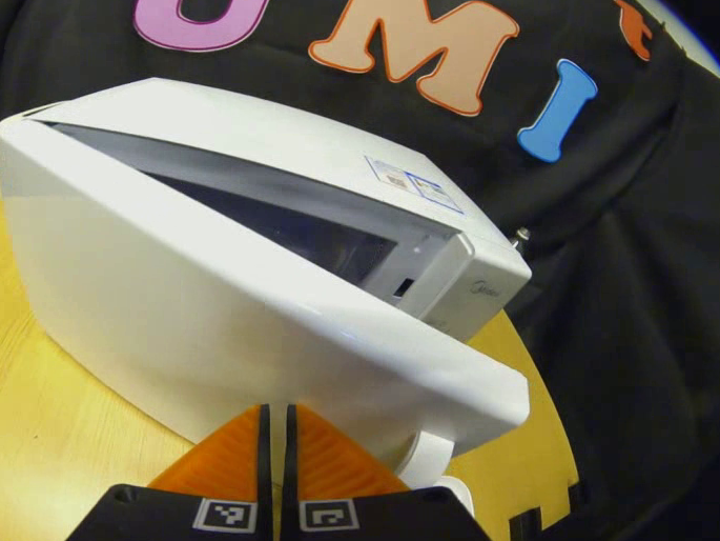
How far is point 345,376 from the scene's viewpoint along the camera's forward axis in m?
0.119

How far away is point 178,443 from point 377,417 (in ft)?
0.695

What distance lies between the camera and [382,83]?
1.636 feet

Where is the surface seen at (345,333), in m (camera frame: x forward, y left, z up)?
(0.110, 0.004, -0.023)

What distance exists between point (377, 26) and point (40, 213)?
1.844 feet

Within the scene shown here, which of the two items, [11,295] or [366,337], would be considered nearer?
[366,337]

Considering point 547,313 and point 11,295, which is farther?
point 547,313

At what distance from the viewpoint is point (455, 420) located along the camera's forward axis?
0.120m

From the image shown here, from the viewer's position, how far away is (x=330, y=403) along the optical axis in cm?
13.1

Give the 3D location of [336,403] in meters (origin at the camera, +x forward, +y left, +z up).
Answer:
(0.130, 0.007, -0.062)

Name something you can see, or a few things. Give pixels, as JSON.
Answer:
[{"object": "white microwave", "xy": [282, 143]}, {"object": "door handle", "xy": [426, 455]}]

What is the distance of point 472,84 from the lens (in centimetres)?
51.2

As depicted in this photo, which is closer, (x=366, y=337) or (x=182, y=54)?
(x=366, y=337)

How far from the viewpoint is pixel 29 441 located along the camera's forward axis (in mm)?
142

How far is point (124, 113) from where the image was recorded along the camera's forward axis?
17.5cm

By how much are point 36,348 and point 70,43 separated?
633mm

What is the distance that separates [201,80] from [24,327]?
51.2 centimetres

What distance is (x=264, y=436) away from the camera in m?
0.107
